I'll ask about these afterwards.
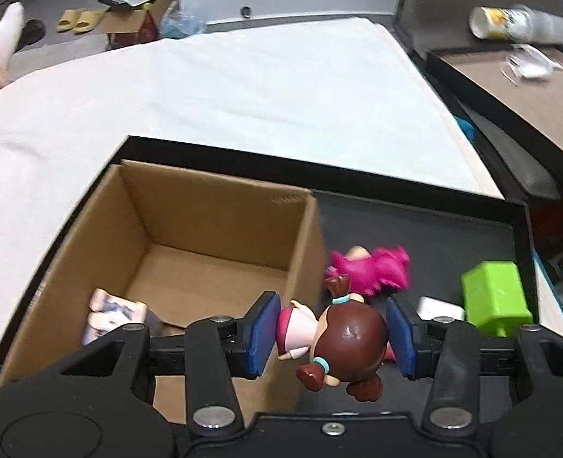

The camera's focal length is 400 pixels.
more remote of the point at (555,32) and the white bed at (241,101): point at (555,32)
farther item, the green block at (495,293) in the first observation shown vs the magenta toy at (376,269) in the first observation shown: magenta toy
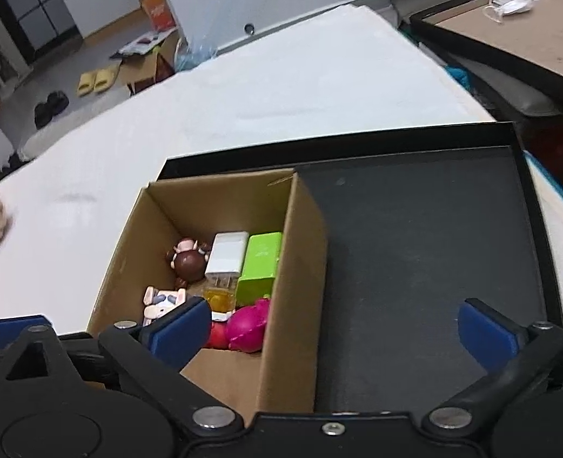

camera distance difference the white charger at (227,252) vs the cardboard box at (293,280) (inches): 3.9
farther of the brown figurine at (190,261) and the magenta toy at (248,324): brown figurine
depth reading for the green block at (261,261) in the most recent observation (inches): 12.6
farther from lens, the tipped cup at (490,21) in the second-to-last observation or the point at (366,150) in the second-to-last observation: tipped cup at (490,21) in the second-to-last observation
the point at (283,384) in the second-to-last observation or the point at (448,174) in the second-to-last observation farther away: point at (448,174) in the second-to-last observation
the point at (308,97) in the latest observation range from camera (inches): 21.0
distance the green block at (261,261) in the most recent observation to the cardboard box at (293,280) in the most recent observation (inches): 2.0
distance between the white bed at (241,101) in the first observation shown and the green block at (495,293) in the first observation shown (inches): 14.5
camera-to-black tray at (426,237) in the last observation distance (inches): 13.8
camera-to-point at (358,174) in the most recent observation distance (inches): 16.4
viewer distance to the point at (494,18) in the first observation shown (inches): 23.3
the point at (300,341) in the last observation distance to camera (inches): 10.7
